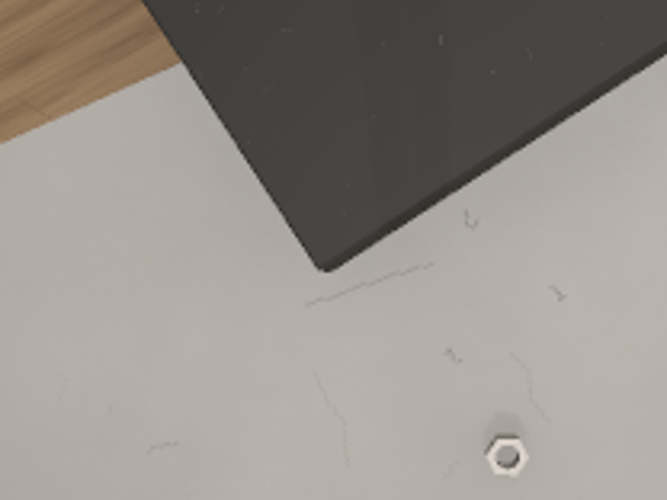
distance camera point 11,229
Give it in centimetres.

20.4 cm

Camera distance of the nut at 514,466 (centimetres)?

18.0 cm

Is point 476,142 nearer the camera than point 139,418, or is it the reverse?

Point 476,142

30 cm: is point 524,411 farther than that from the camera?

Nope

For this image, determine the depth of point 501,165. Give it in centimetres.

18.7 cm

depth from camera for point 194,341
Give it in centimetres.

19.7 cm

